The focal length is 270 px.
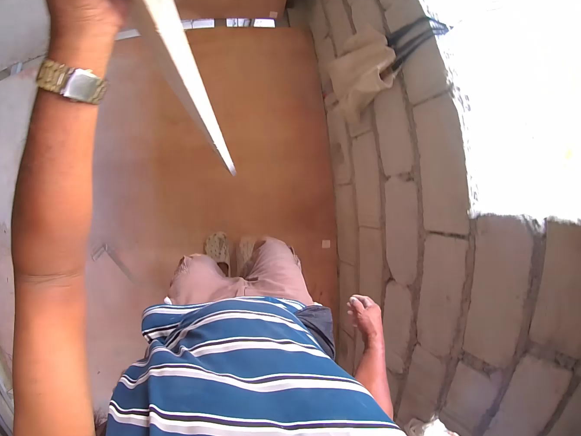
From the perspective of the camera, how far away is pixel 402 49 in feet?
2.357

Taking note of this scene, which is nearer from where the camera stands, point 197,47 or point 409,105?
point 409,105

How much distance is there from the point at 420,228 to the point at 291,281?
48.3 cm

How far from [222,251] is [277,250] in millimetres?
533

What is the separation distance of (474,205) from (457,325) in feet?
1.167

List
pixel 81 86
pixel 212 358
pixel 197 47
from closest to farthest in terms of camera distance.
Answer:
1. pixel 81 86
2. pixel 212 358
3. pixel 197 47

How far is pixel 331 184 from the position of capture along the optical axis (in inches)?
56.68

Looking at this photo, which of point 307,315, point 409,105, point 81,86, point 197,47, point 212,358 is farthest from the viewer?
point 197,47

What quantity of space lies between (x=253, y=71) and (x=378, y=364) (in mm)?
1420

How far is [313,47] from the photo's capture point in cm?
137.2

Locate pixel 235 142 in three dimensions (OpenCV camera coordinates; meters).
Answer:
(-0.282, -0.391, 1.326)

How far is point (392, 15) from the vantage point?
0.734 meters

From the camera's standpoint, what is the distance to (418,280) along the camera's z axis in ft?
2.778

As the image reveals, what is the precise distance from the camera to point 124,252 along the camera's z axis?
1.151 m

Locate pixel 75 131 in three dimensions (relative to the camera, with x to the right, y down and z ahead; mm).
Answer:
(-159, -66, 144)

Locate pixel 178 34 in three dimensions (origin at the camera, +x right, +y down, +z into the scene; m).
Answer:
(-0.088, -0.153, 0.168)

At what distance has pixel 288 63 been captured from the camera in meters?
1.318

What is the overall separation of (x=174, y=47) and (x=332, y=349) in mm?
614

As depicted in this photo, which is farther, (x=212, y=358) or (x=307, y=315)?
(x=307, y=315)

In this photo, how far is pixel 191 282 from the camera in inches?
25.88

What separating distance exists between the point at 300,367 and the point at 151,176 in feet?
3.818

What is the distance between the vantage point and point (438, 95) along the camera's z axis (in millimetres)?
659
